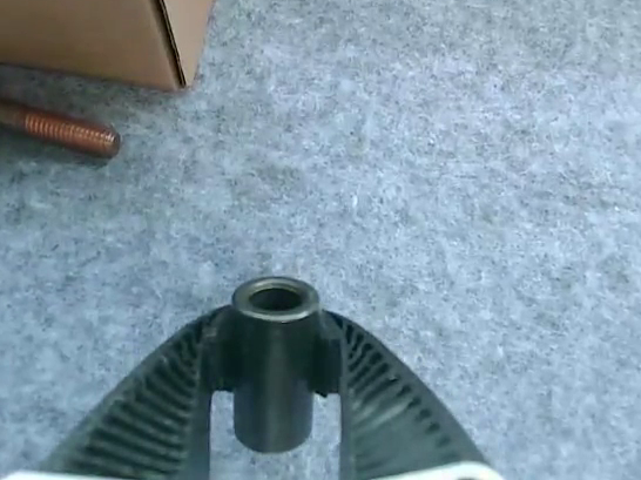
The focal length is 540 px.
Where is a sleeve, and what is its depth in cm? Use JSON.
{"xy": [271, 374], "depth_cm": 10.9}
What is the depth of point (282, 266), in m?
0.154
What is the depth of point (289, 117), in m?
0.170
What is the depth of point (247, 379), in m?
0.110
